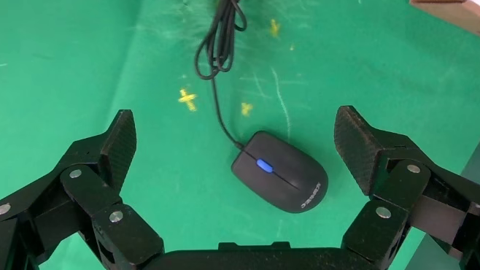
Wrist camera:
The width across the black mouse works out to 58 mm.
